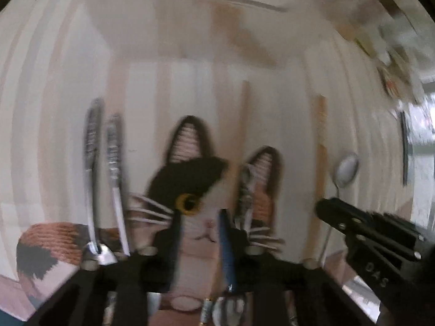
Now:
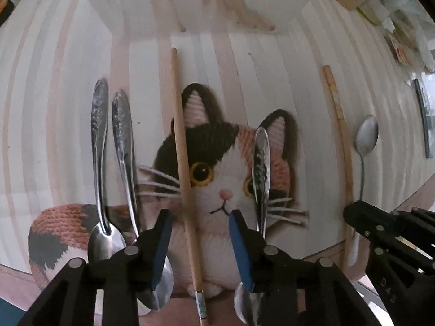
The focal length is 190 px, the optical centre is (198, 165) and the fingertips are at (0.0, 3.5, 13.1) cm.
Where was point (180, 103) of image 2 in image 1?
[174, 134]
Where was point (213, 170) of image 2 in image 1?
[200, 201]
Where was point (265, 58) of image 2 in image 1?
[261, 91]
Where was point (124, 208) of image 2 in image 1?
[115, 231]
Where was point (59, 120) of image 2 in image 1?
[51, 136]
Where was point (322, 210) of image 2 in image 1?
[295, 236]
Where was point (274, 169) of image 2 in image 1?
[257, 202]
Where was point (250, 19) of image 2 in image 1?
[253, 52]
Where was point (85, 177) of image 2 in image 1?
[76, 196]
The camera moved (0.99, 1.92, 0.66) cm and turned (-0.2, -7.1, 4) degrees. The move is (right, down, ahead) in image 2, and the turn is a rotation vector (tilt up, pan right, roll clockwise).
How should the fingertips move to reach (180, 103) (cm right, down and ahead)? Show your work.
In image 1: (174, 134)
Lens distortion: small
With the camera's turn undone = (174, 134) rotated by (0.2, 7.1, -4) degrees = (196, 135)
Shift in y = 135 - 103 = 32 px
Pixels from centre = 135 - 165 = -30 px
Depth = (focal length * move down - pixels from centre * move ahead) / shift = (190 * 1.92 - (-30) * 0.66) / 32 = (364.8 - (-19.8)) / 32 = 384.6 / 32 = 12.0 cm
Right of the camera: about -1.2 cm
Down from the camera: about -4.1 cm
From the fingertips = (right, down, depth) - fingertips = (-1.2, -4.1, 12.0) - (0.0, 3.5, 13.1) = (-1.2, -7.6, -1.1) cm
Would closing now pinch that exact spot? no
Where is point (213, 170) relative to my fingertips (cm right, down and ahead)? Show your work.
In image 1: (200, 201)
Lens distortion: small
With the camera's turn undone = (200, 201) rotated by (0.2, 7.1, -4) degrees = (226, 200)
Shift in y = 200 - 170 = 30 px
Pixels from centre = 200 - 165 = 35 px
Depth = (focal length * move down - pixels from centre * move ahead) / shift = (190 * 1.92 - 35 * 0.66) / 30 = (364.8 - 23.1) / 30 = 341.7 / 30 = 11.4 cm
Right of the camera = (x - centre x) * depth / focal length = (213 - 198) * 11.4 / 190 = 0.9 cm
Down from the camera = (y - centre y) * depth / focal length = (170 - 165) * 11.4 / 190 = 0.3 cm
From the fingertips = (right, down, depth) - fingertips = (0.9, 0.3, 11.4) - (0.0, 3.5, 13.1) = (0.9, -3.2, -1.7) cm
Would closing now pinch that exact spot? no
